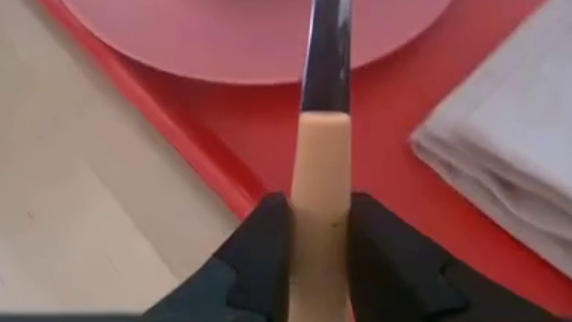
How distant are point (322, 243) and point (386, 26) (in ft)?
0.575

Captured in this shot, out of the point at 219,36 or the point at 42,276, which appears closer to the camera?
the point at 42,276

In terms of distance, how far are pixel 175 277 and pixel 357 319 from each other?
0.131 m

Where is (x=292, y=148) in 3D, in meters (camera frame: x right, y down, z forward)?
(0.003, -0.006, 0.236)

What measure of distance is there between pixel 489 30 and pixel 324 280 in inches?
8.78

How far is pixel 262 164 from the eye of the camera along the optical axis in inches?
9.15

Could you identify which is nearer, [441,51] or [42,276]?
[42,276]

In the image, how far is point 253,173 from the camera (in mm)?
228

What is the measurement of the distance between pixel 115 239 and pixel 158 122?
56 mm

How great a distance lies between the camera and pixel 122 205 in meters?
0.224

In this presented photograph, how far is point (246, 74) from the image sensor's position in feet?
0.739

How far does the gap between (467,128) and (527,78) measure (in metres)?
0.051

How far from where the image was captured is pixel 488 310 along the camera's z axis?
2.41 inches

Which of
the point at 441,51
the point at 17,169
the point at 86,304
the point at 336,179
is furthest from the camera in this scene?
the point at 441,51

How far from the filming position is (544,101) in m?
0.234

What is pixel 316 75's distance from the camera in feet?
0.341

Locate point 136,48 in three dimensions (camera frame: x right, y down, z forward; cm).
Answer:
(-7.3, -5.5, 23.4)

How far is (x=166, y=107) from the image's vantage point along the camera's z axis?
228 millimetres

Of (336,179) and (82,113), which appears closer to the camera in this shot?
(336,179)

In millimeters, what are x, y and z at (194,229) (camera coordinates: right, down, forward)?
(-41, 31, 220)

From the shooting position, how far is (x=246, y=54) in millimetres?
232

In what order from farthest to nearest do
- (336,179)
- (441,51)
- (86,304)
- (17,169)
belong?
(441,51) > (17,169) > (86,304) > (336,179)

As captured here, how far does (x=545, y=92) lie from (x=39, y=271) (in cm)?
24.8
